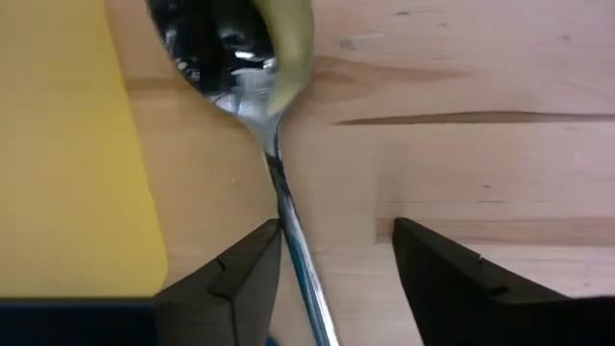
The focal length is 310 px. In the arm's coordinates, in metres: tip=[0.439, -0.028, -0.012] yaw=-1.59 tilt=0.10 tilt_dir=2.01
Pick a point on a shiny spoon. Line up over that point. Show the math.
Shiny spoon: at (274, 168)
Spot straight below the gripper: (339, 230)
Error right in the picture: about -0.020 m
Error up in the picture: about 0.024 m
Picture right, in the arm's axes = (cos(yaw), sin(yaw)) = (cos(-1.59), sin(-1.59)) = (-0.019, -1.000)
Picture up, in the arm's axes = (-sin(yaw), cos(yaw)) = (1.000, -0.019)
Move = error right * picture right + error up * picture up = -0.020 * (-0.019, -1.000) + 0.024 * (1.000, -0.019) = (0.024, 0.020) m
Goal = tip + move = (0.439, -0.028) + (0.024, 0.020) = (0.463, -0.008) m
Distance to move = sqrt(0.024^2 + 0.020^2) = 0.031 m
Lined up before moving (within 0.02 m)? 0.031 >= 0.02, so no
